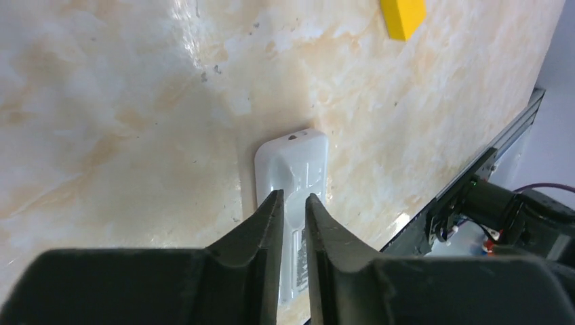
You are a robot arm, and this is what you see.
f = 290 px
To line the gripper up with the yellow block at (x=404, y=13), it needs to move 0.070 m to the right.
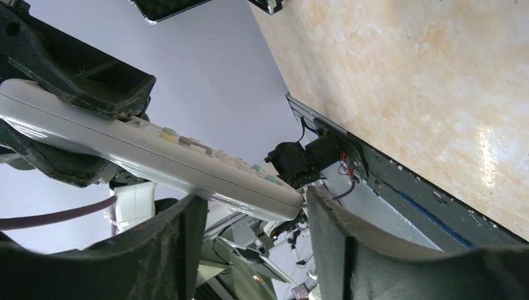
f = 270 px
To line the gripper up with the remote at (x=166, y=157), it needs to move 0.037 m to the left.
